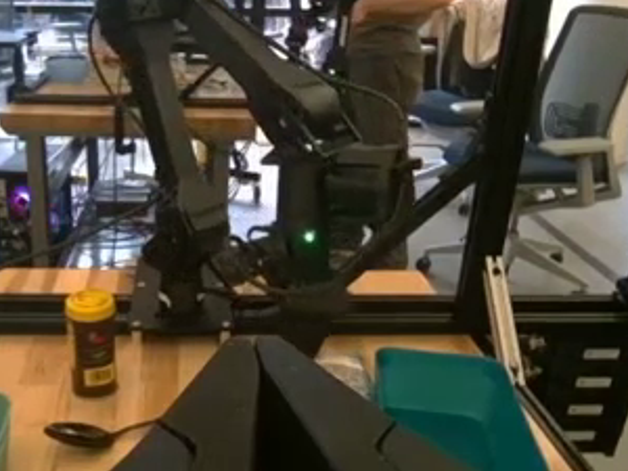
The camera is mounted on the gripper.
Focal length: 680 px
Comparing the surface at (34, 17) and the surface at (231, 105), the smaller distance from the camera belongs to the surface at (231, 105).
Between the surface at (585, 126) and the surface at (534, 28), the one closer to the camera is the surface at (534, 28).
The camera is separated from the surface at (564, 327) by 0.9 meters.
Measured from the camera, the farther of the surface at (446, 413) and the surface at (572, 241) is the surface at (572, 241).
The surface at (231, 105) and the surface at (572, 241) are 2.2 meters apart.
